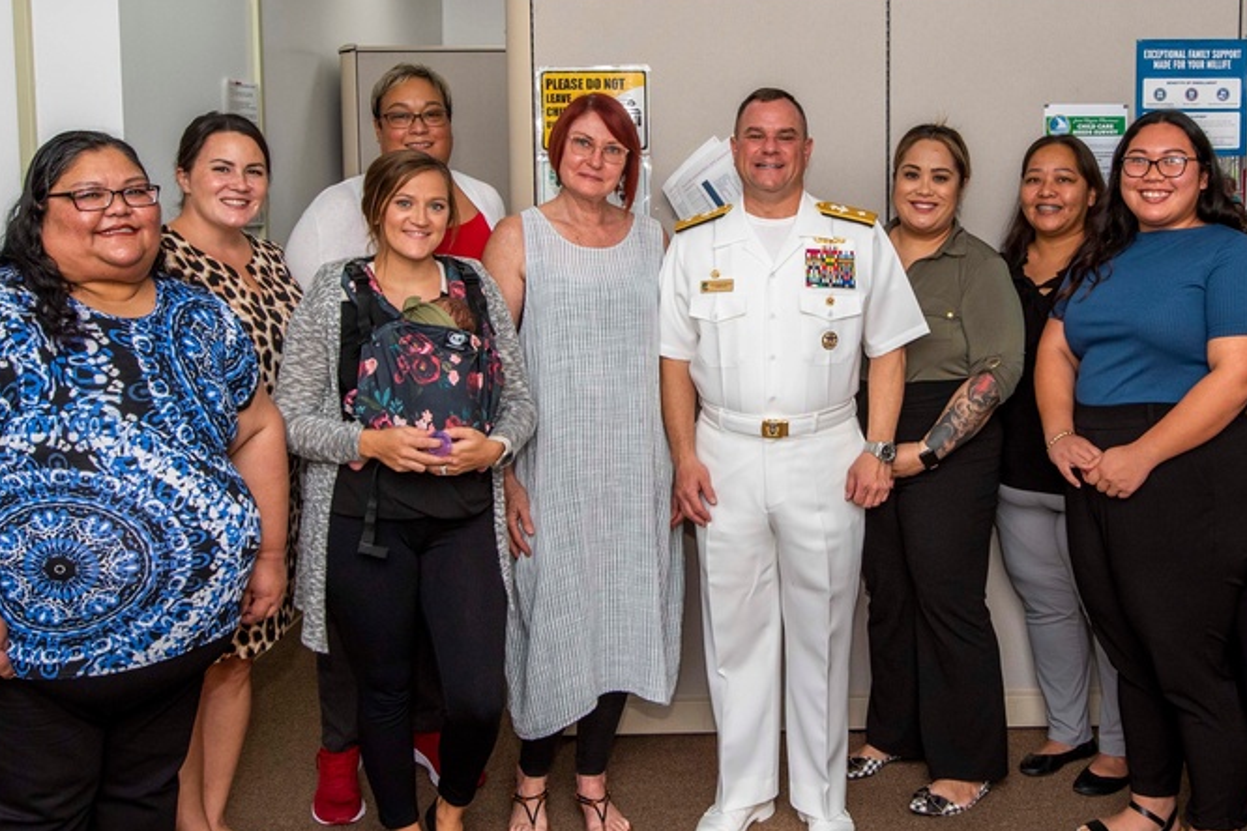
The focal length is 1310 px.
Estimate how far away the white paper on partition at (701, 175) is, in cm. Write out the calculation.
Opposite edges: (664, 197), (735, 164)
Real size ~ 20.2 cm
Apparent size = sqrt((735 - 664)**2 + (197 - 164)**2) = 78 px
Depth = focal length * real size / apparent size = 1310 * 20.2 / 78 = 339.3 cm
